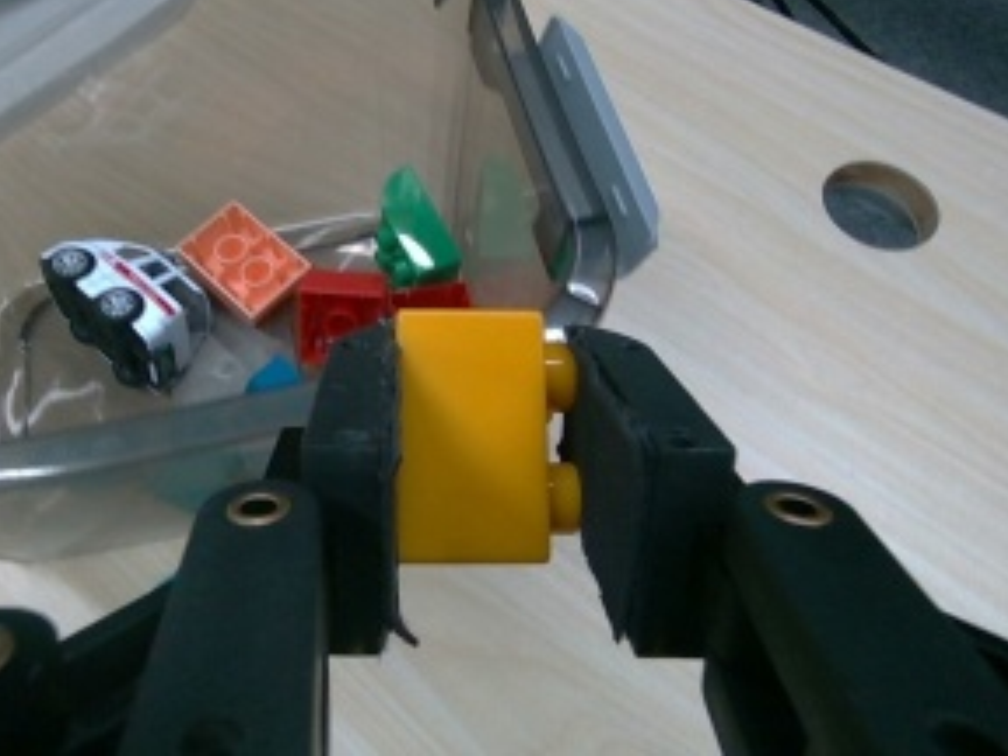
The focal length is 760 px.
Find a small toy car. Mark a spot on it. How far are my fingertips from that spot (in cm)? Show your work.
Where the fingertips would meet: pixel (478, 380), depth ~ 11.2 cm
Small toy car: pixel (127, 295), depth ~ 27.3 cm
Forward = object depth - fingertip depth = 27.3 - 11.2 = 16.1 cm
Right of the fingertips ~ -11.3 cm
Down from the fingertips ~ -2.1 cm
Straight-line distance = sqrt(forward**2 + right**2 + down**2) = sqrt(16.1**2 + (-11.3)**2 + (-2.1)**2) = 19.8 cm
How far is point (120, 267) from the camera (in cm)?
28.3
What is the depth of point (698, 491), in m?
0.072
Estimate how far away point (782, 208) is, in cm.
33.9
